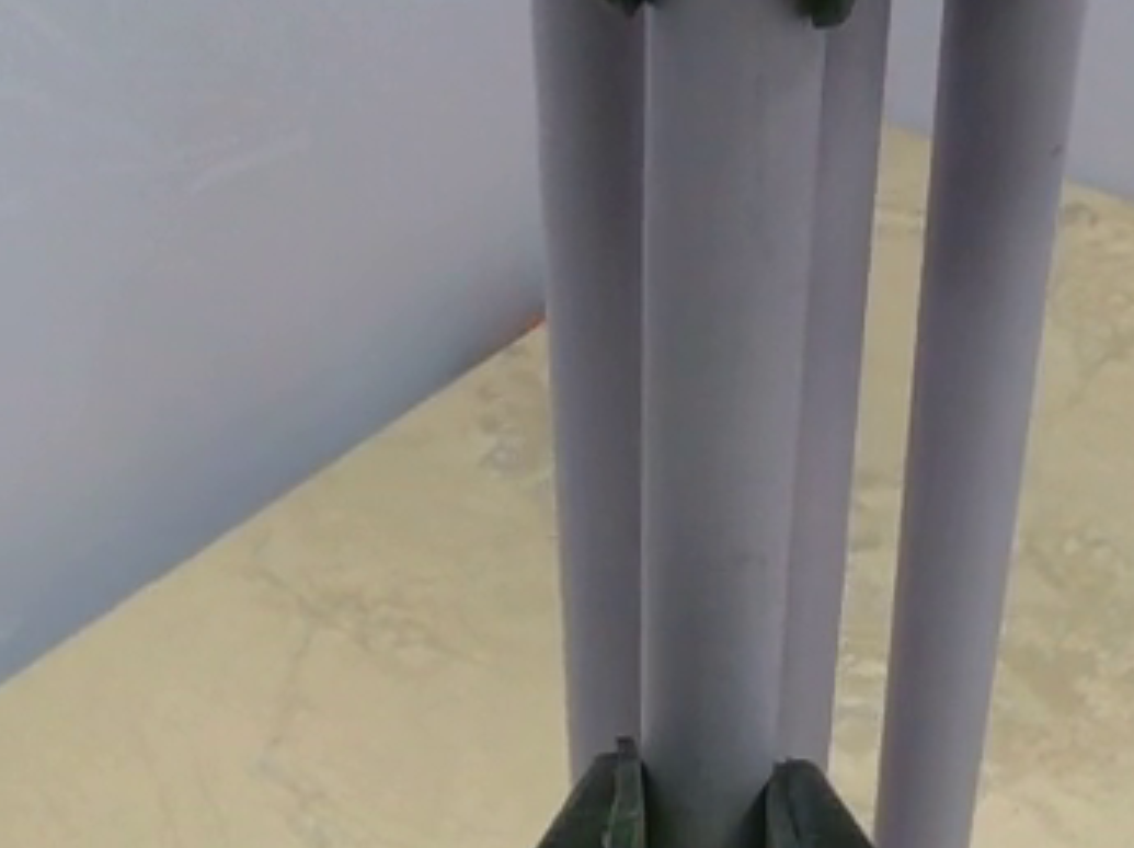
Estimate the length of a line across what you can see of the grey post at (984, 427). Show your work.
Actual span ≈ 1.2 cm
Edges: (910, 417), (1028, 433)
Span in pixels = √((1028 − 910)² + (433 − 417)²) = 119 px
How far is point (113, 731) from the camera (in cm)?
49.1
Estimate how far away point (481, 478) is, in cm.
57.9
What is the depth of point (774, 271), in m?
0.111
